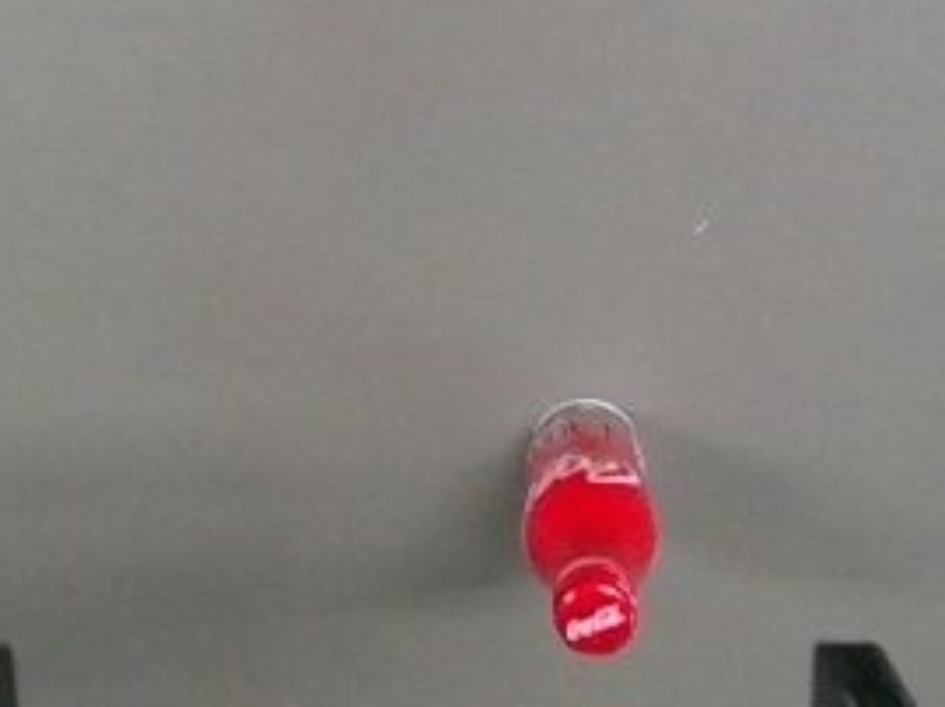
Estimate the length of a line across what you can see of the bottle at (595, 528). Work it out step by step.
Real size ~ 5.1 cm
Opposite edges: (526, 528), (656, 528)
Size in pixels = 656 - 526 = 130 px
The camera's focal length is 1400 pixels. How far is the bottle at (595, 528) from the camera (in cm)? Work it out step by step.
Depth = focal length * real size / size in pixels = 1400 * 5.1 / 130 = 54.9 cm
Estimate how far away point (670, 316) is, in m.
0.631
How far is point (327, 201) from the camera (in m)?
0.626
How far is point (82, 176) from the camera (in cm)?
62.5
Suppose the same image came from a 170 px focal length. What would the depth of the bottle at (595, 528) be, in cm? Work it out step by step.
Depth = focal length * real size / size in pixels = 170 * 5.1 / 130 = 6.7 cm
